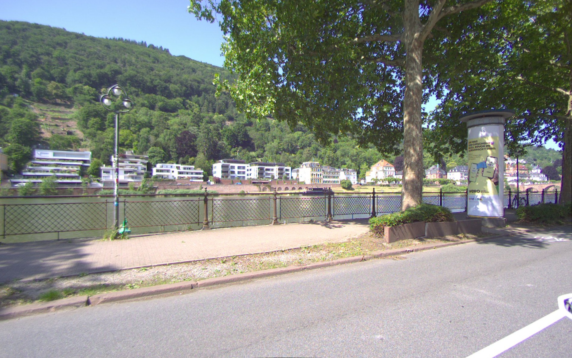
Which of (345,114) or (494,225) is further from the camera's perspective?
(494,225)

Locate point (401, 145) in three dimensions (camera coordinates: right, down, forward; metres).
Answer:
(3.72, -1.11, 9.62)

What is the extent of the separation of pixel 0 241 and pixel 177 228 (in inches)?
157

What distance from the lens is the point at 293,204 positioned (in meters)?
11.1

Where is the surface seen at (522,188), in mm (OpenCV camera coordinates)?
(16544, 509, 20690)

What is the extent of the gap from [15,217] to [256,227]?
19.9ft

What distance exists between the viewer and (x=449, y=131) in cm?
1972

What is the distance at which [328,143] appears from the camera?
10544 millimetres

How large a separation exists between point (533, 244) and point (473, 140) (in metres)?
5.04

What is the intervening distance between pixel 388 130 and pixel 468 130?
179 inches

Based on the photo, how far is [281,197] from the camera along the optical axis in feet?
34.9

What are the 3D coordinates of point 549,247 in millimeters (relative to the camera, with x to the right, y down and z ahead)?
(6476, 1574, 7262)

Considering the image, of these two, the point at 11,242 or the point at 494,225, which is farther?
the point at 494,225

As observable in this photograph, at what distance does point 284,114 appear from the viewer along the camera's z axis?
10314mm

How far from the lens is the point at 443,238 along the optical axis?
27.2 feet

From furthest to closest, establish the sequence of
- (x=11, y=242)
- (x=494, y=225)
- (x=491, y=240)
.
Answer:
1. (x=494, y=225)
2. (x=491, y=240)
3. (x=11, y=242)

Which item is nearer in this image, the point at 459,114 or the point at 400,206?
the point at 400,206

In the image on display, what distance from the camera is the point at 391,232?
7822 millimetres

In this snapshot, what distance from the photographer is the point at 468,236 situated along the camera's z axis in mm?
8806

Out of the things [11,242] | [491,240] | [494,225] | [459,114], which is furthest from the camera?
[459,114]

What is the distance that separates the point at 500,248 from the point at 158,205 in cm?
923

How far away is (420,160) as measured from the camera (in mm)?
9504

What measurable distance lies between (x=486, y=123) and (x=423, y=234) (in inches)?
236
